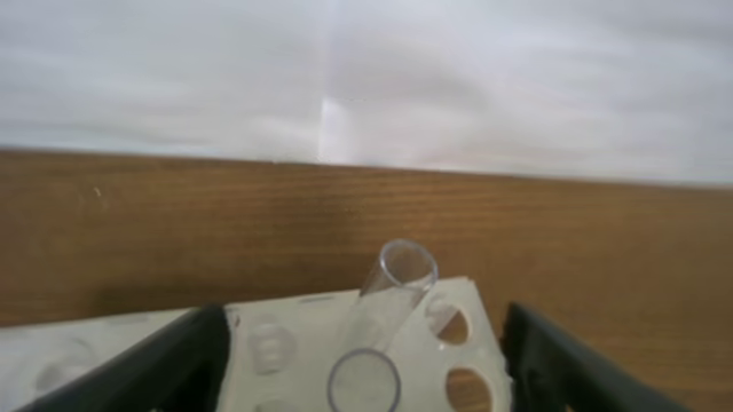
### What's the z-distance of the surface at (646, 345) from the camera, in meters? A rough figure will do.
0.24m.

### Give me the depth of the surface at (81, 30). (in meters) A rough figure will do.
0.21m.

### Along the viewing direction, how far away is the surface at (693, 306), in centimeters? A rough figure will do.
26cm.

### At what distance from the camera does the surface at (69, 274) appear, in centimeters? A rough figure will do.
22cm.

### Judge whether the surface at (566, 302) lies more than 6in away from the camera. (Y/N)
Y.

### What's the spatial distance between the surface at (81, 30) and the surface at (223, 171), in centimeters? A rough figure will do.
11cm.

